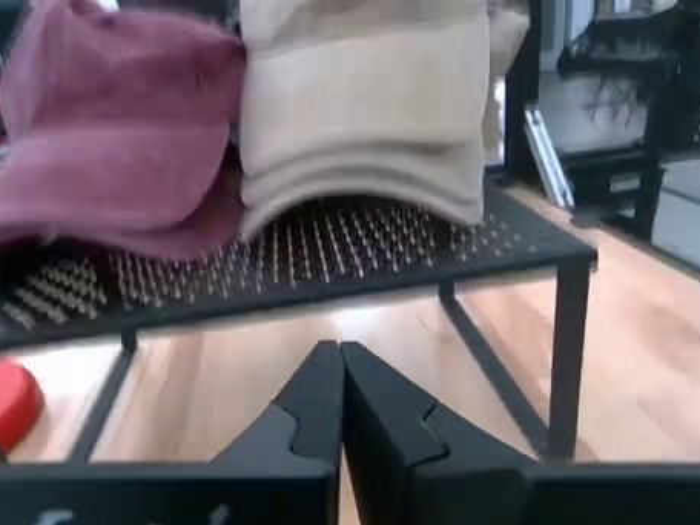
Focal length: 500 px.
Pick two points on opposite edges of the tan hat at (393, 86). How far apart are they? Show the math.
Actual span ≈ 13.5 cm
Edges: (244, 88), (486, 85)
Apparent span = √((486 − 244)² + (88 − 85)²) = 242 px
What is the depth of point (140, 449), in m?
0.34
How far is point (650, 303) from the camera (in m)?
0.42
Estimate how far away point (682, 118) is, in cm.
72.9
